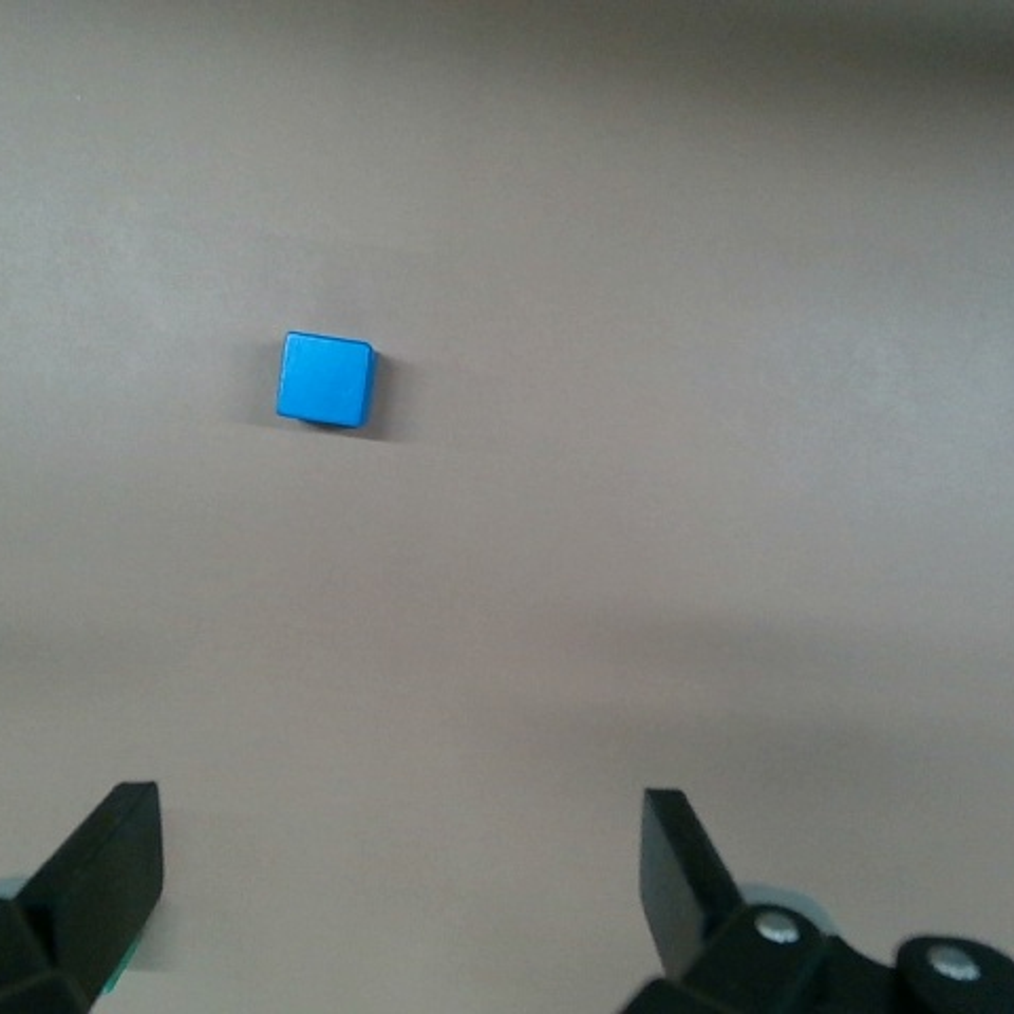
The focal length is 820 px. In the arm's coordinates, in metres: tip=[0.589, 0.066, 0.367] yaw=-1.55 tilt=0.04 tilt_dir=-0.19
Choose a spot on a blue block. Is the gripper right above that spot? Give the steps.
Blue block: pixel (324, 370)
Where the gripper would land: (437, 559)
Offset right in the picture ≈ -0.064 m
Offset up in the picture ≈ 0.118 m
Picture right, in the arm's axes = (cos(yaw), sin(yaw)) = (cos(-1.55), sin(-1.55)) = (0.021, -1.000)
Picture up, in the arm's axes = (-sin(yaw), cos(yaw)) = (1.000, 0.021)
Move = offset right × picture right + offset up × picture up = -0.064 × (0.021, -1.000) + 0.118 × (1.000, 0.021) = (0.117, 0.066) m
Goal = tip + move = (0.589, 0.066) + (0.117, 0.066) = (0.706, 0.132) m
Length of the move = √(0.117² + 0.066²) = 0.134 m
Lined up (within 0.02 m)? 0.134 ≥ 0.02, so no
